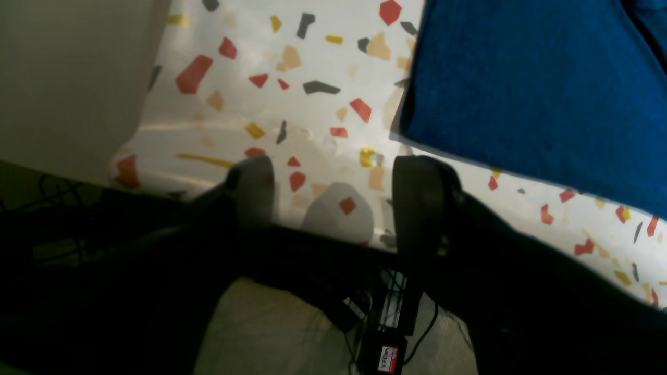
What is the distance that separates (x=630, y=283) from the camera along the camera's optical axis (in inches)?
7.13

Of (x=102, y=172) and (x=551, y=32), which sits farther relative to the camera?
(x=551, y=32)

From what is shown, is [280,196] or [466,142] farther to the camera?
[466,142]

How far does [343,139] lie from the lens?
0.514 ft

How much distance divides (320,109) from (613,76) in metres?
0.20

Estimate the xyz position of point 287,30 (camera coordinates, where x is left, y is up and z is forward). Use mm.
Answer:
(27, 86, 151)

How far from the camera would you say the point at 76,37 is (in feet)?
0.45

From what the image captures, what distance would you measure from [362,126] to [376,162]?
22mm

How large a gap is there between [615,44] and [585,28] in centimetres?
2.5

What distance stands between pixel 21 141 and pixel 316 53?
151 millimetres

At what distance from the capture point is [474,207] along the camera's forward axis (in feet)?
0.24

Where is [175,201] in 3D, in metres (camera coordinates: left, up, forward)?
(0.074, -0.005, 0.128)

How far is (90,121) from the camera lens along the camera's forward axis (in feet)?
0.45

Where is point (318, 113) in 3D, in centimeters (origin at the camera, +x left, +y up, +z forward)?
(1.1, 4.2, 15.5)

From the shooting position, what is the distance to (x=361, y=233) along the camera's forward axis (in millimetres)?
141

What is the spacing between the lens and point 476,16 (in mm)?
169

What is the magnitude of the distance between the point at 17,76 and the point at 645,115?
14.47 inches

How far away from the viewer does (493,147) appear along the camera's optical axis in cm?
17.0

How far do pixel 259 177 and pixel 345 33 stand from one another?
0.11 metres

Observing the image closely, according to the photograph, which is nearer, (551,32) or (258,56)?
(258,56)

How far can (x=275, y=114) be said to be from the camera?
0.491ft
